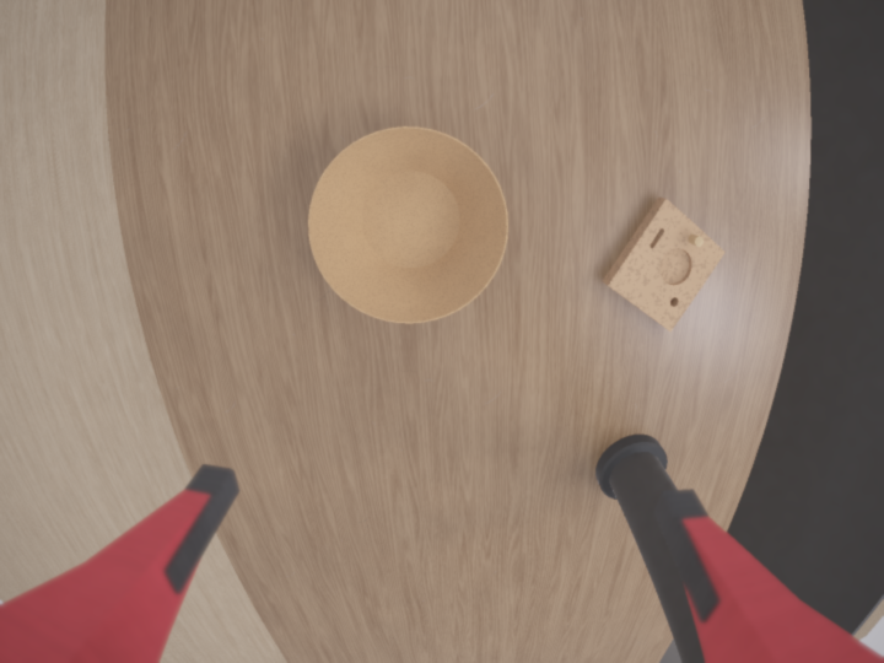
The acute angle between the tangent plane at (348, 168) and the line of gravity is 35°.
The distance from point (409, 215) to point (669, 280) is 26 cm.
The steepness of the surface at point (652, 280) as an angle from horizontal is 0°.
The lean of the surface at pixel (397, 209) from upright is 90°.
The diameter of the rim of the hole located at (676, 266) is 4 cm.
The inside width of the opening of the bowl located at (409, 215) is 16 cm.
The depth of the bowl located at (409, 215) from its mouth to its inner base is 5 cm.
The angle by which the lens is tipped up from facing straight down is 21°.
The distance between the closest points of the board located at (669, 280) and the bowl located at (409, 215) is 12 cm.
